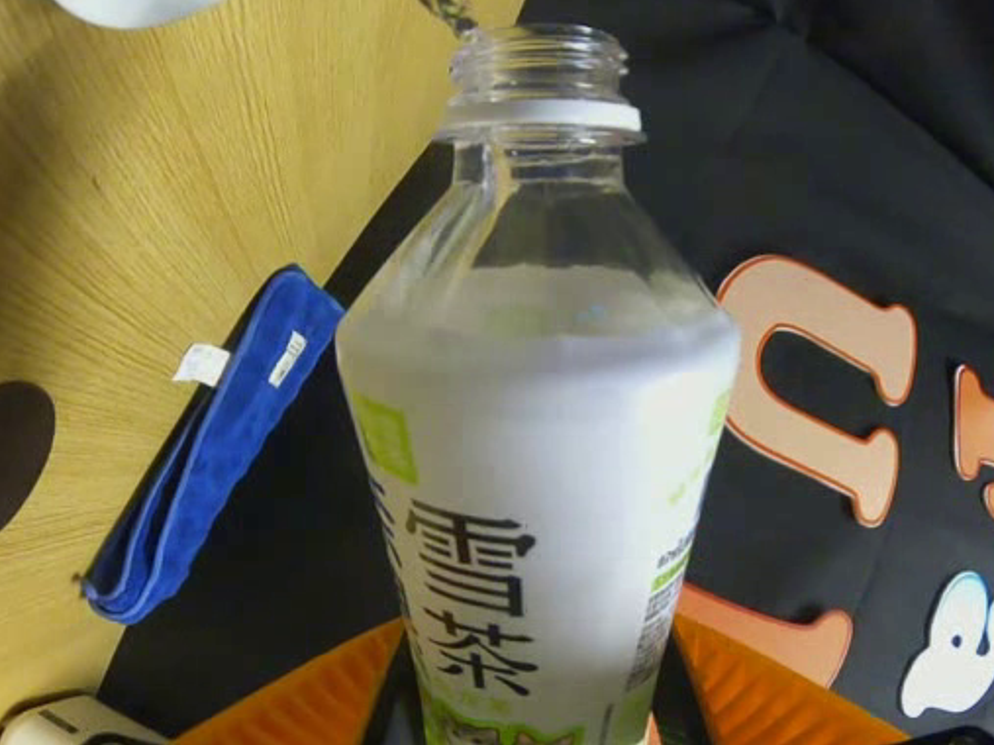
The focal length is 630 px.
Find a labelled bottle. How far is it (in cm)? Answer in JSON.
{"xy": [538, 332], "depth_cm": 6.9}
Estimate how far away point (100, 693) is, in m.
0.367
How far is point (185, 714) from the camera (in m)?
0.377
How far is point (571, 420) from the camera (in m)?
0.068
